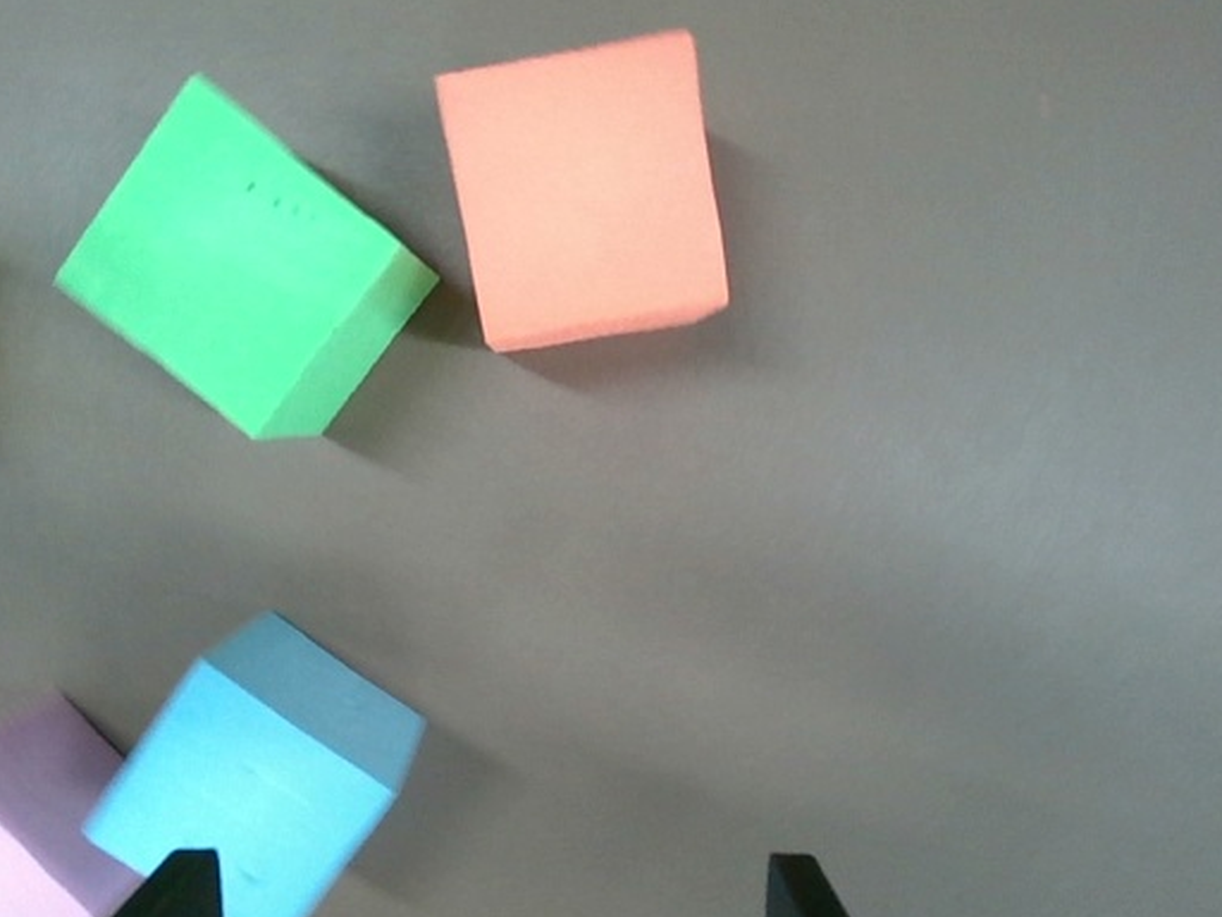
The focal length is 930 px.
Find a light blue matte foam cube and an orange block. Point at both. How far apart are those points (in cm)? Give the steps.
Light blue matte foam cube: pixel (275, 758), depth ≈ 24.0 cm
Orange block: pixel (578, 149), depth ≈ 21.5 cm
Offset in the image plane ≈ 16.7 cm
Depth offset = 24.0 − 21.5 = 2.5 cm
Distance = √(offset in the image plane² + depth offset²) = √(16.7² + 2.5²) = 16.9 cm
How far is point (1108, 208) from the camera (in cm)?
27.2
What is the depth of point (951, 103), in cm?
26.8
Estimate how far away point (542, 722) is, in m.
0.300
